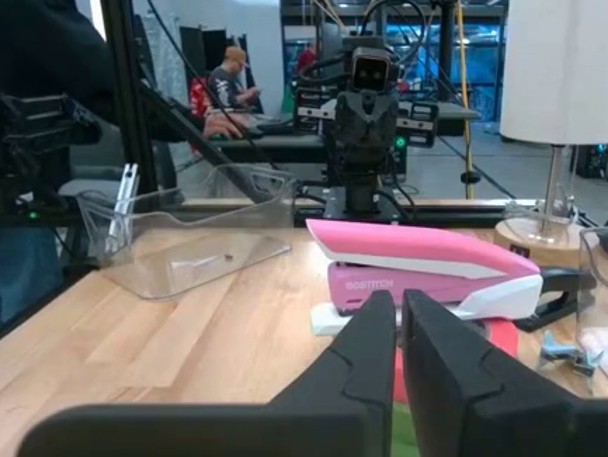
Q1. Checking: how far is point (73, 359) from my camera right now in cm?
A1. 44.4 cm.

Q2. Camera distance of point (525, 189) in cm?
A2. 392.9 cm.

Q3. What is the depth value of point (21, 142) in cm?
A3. 79.0 cm.

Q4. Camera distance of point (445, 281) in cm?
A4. 30.7 cm.

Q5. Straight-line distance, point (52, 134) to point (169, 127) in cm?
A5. 20.8 cm.

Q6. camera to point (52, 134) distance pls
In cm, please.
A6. 82.0 cm.

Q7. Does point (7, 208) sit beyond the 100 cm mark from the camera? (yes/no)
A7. No.

